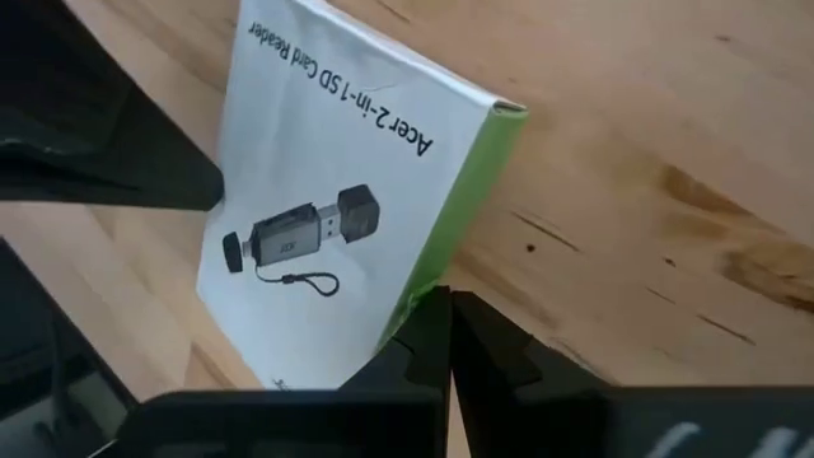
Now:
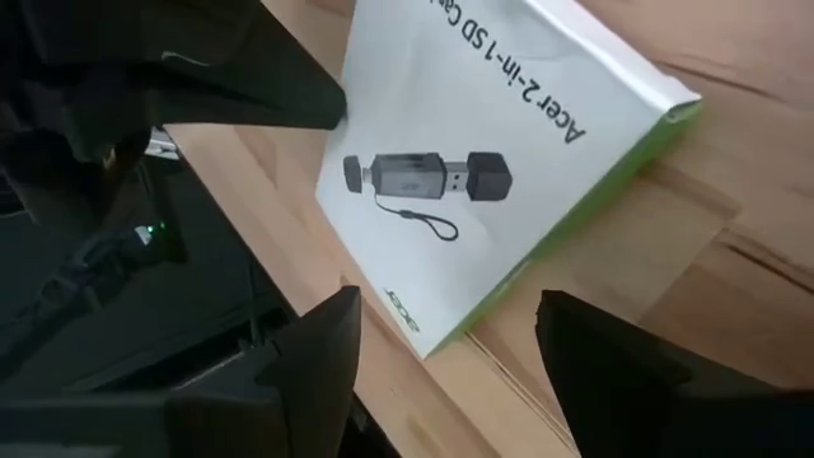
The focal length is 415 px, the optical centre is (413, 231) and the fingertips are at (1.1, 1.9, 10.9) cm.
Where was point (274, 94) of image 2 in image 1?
[151, 181]
